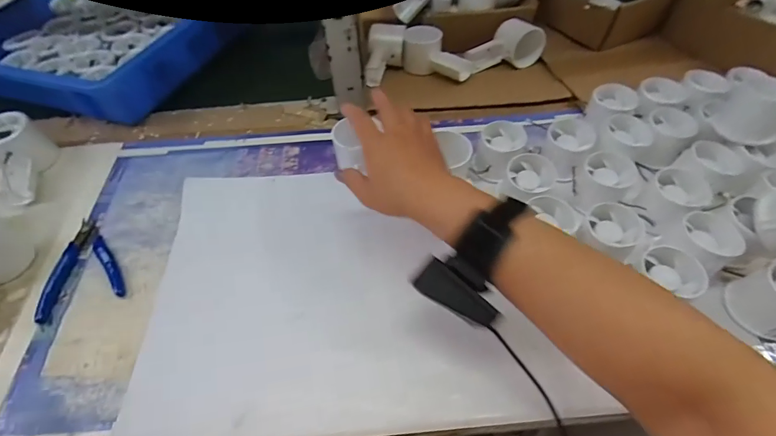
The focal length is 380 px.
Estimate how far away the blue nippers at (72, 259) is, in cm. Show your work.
Opposite edges: (33, 318), (125, 286)
Real span ≈ 10.4 cm
Apparent span = √((125 − 33)² + (318 − 286)²) = 97 px
Distance from the camera = focal length × real span ÷ apparent span = 380 × 10.4 ÷ 97 = 40.7 cm
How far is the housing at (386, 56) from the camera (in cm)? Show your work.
Opposite edges: (385, 23), (378, 86)
Real span ≈ 9.6 cm
Apparent span = √((385 − 378)² + (86 − 23)²) = 63 px
Distance from the camera = focal length × real span ÷ apparent span = 380 × 9.6 ÷ 63 = 57.9 cm
